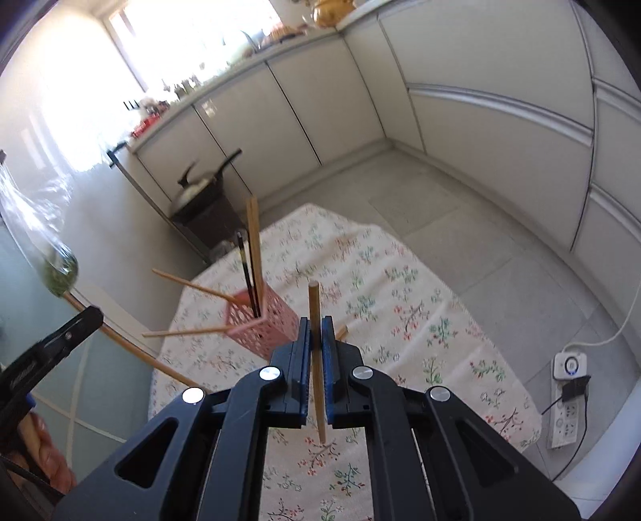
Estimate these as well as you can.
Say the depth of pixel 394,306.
Looks like 342 mm.
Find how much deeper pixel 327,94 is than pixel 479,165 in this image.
Around 389 mm, I think.
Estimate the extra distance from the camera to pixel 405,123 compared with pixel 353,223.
379 mm more distance.
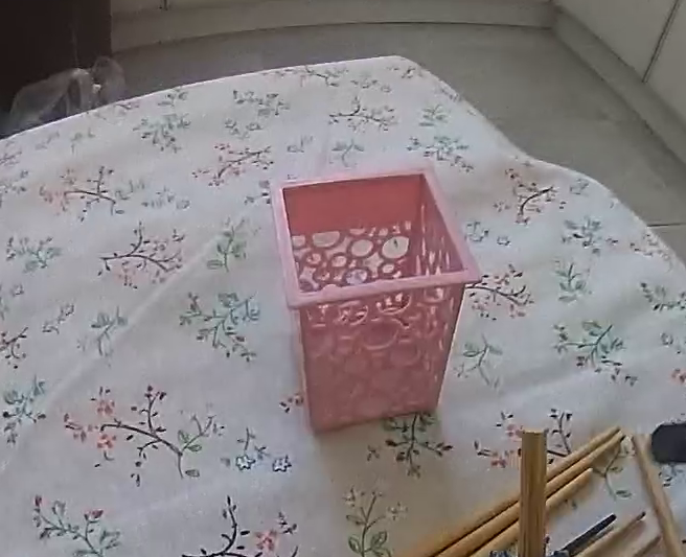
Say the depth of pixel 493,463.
Looks like 302 mm.
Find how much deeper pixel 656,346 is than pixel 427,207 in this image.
Around 69 mm, I think.
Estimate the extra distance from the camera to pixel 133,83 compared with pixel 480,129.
595 mm more distance.
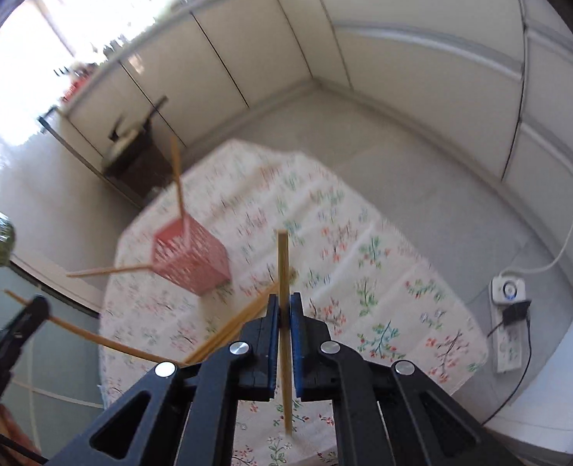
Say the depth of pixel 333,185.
Looks like 370 mm.
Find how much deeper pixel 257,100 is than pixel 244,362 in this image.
Around 1085 mm, I think.
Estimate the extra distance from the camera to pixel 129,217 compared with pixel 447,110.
529 mm more distance.
